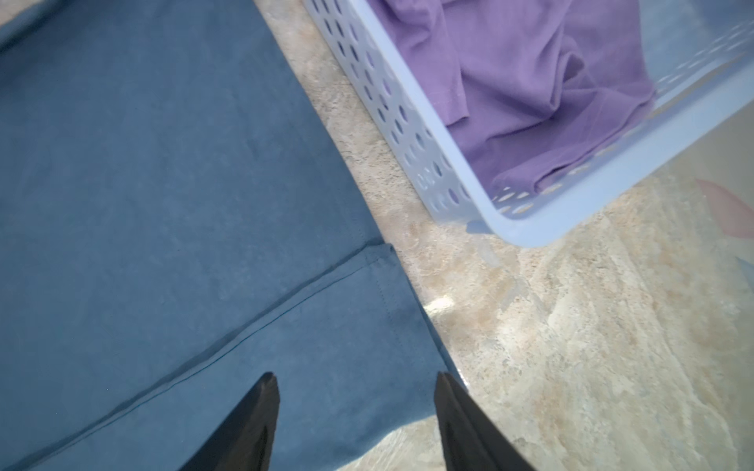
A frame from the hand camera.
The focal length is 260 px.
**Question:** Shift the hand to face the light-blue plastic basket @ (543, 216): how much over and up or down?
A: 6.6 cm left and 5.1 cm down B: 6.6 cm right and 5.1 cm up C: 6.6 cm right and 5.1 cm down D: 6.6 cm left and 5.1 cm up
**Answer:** B

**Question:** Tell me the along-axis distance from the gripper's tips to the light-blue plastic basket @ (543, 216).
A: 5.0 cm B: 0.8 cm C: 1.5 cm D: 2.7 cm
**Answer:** D

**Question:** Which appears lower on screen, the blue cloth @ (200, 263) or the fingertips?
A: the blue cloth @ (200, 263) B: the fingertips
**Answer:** B

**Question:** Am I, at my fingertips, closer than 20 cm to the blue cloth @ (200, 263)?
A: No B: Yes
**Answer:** B

